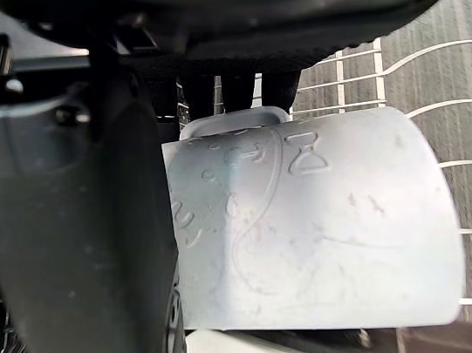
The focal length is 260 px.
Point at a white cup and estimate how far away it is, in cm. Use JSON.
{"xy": [313, 221], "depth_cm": 7.0}
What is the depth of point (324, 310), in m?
0.065
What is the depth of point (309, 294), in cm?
6.6
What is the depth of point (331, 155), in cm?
7.5
